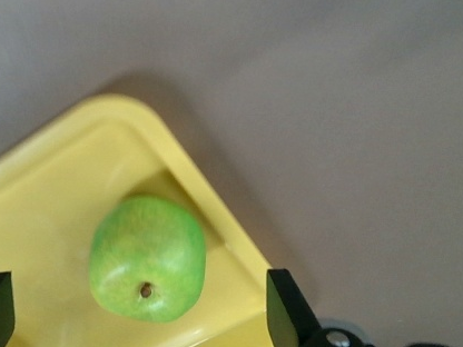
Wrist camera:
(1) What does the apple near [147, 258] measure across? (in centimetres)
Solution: 7.1cm
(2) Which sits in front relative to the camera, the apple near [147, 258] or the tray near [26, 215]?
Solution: the apple
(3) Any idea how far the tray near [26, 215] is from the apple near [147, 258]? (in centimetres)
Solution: 11.0cm
